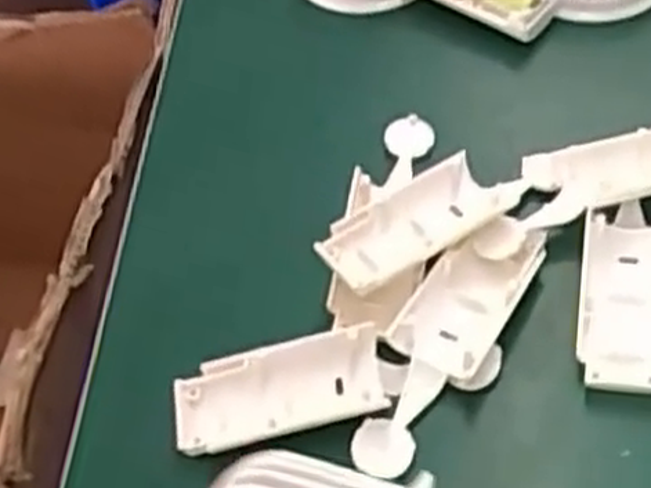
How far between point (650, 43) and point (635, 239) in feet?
0.482

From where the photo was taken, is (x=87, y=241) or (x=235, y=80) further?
(x=87, y=241)

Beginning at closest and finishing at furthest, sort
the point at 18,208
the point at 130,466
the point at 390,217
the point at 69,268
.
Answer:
the point at 390,217 → the point at 69,268 → the point at 130,466 → the point at 18,208

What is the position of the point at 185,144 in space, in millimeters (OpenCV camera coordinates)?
(-80, -58, 618)

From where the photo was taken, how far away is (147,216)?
0.656m

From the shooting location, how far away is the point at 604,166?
48.7cm

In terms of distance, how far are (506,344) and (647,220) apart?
0.301 feet

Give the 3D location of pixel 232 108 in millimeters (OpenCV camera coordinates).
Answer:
(-51, -75, 583)

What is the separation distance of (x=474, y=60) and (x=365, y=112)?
0.239ft

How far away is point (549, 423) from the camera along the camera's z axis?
16.87 inches

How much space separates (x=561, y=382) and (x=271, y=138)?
22.6cm

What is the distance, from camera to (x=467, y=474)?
42.7 centimetres

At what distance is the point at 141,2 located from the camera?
0.764 m

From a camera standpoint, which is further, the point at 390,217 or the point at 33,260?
the point at 33,260

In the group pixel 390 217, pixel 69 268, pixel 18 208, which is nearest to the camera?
pixel 390 217

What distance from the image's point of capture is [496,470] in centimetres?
42.3

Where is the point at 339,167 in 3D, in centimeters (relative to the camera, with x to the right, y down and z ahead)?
(0.8, -4.2, 57.4)

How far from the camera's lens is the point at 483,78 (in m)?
0.550

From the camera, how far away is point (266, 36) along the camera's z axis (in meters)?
0.585

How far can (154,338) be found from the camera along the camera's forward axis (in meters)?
0.693

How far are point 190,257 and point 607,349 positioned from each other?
307mm

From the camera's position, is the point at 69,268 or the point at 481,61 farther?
the point at 69,268

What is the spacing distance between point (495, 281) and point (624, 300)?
0.185 ft
